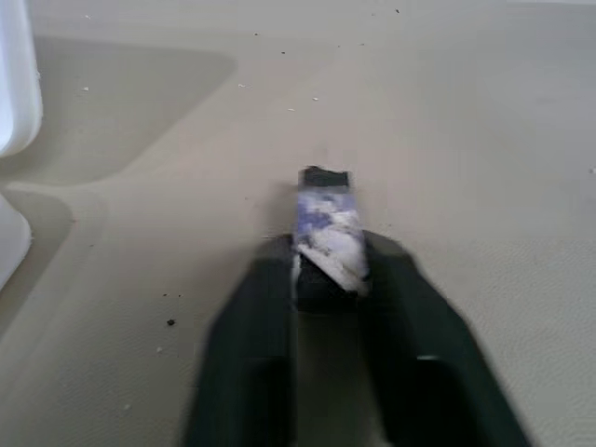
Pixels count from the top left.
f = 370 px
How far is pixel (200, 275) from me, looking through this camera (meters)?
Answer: 0.100 m.
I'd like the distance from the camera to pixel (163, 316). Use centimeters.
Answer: 9.1 cm.
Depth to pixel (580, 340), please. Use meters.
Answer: 0.090 m.
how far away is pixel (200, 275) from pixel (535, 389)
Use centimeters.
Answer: 8.6 cm.
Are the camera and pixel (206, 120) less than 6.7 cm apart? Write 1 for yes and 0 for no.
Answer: 0
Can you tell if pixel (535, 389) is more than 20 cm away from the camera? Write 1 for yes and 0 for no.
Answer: 0
